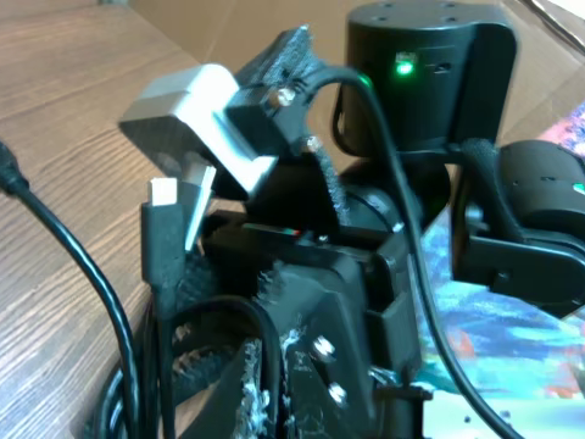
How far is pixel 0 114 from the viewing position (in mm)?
514

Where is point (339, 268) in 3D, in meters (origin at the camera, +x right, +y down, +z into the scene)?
(0.014, 0.015, 0.122)

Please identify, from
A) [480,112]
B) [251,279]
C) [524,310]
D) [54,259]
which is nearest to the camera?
[251,279]

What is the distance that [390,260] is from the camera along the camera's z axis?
0.129 meters

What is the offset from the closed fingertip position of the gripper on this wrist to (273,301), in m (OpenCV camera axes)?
(-0.002, -0.008, 0.027)

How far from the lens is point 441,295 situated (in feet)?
3.230

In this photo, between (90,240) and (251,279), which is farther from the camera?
(90,240)

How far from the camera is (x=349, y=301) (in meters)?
0.119

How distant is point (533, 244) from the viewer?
0.173 meters

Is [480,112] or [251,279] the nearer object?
[251,279]

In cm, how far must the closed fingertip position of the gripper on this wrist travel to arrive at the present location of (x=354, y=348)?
3.6

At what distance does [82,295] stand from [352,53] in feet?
1.323

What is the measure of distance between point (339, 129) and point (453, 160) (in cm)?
5.5

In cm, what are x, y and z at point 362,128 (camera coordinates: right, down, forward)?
(3.1, -4.1, 17.9)

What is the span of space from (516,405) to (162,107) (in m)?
0.364

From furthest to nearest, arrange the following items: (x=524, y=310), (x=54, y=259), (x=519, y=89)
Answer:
(x=524, y=310) > (x=519, y=89) > (x=54, y=259)

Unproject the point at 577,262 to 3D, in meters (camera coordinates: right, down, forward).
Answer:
(0.122, 0.019, 0.172)

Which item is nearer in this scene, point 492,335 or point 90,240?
point 90,240

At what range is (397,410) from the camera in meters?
0.374

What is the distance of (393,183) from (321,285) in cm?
8.7

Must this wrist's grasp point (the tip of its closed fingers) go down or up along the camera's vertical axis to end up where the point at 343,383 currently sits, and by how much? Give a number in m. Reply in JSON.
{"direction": "down", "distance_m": 0.019}

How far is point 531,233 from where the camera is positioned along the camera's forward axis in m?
0.175

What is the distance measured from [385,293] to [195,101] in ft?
0.279

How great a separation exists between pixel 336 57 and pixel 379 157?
0.627 metres

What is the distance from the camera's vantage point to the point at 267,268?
0.142 m

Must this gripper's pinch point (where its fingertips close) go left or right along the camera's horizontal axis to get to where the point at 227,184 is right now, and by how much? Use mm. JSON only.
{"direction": "left", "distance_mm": 18}

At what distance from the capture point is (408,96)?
0.170m
